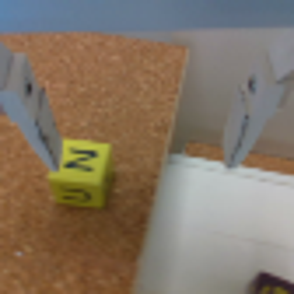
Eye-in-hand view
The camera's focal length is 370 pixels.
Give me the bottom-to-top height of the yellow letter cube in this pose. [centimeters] around 3.5 centimetres
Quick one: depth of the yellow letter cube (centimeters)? around 24.4 centimetres
